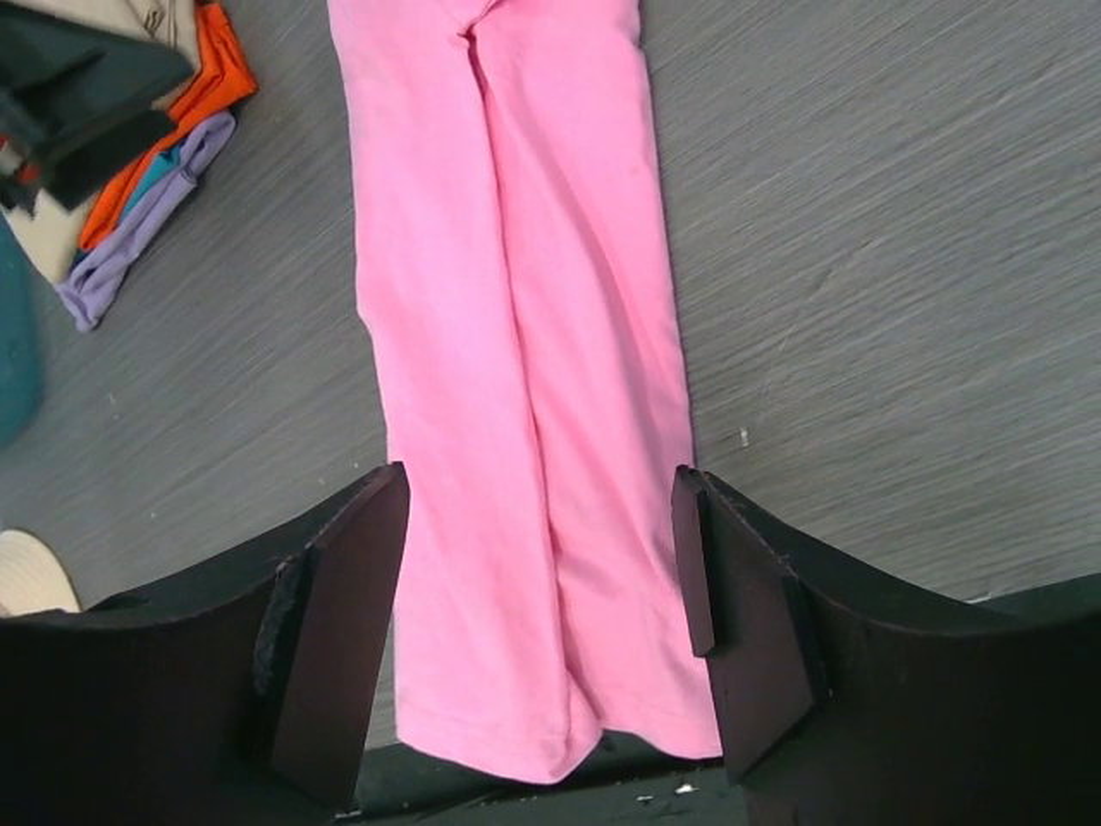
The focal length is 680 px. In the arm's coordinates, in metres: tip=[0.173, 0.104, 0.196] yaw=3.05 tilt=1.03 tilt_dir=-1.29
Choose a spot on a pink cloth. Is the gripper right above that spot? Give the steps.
Pink cloth: pixel (513, 284)
Where the gripper would land: (759, 470)
Gap right in the picture: about -0.124 m
Gap up in the picture: about 0.097 m
Picture right, in the arm's axes = (cos(yaw), sin(yaw)) = (cos(3.05), sin(3.05)) = (-0.996, 0.091)
Picture up, in the arm's axes = (-sin(yaw), cos(yaw)) = (-0.091, -0.996)
Move = gap right * picture right + gap up * picture up = -0.124 * (-0.996, 0.091) + 0.097 * (-0.091, -0.996) = (0.115, -0.108) m
New position = tip + move = (0.173, 0.104) + (0.115, -0.108) = (0.288, -0.004) m
Distance to move = sqrt(0.115^2 + (-0.108)^2) = 0.158 m
Lined up (within 0.02 m)? 0.158 >= 0.02, so no
